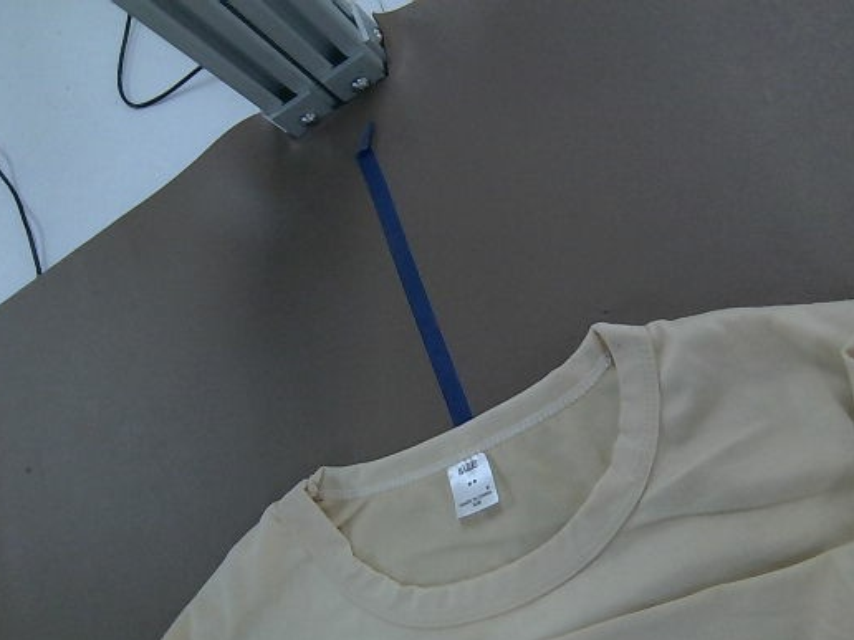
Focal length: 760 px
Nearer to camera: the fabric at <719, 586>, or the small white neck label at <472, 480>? the fabric
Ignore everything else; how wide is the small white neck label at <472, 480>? 0.8 inches
